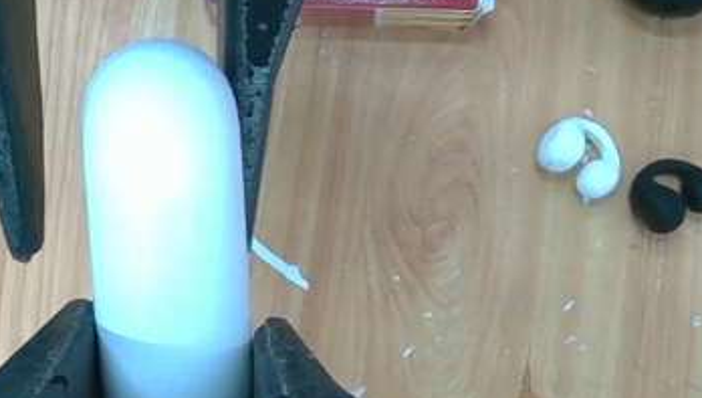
point (557, 114) farther than point (168, 114) by (centimeters)	18.4
point (341, 91) depth from viewpoint (centimeters)	30.5
point (517, 152) depth from viewpoint (centimeters)	30.4
line length point (341, 91) to point (557, 114) (centimeters)	7.2
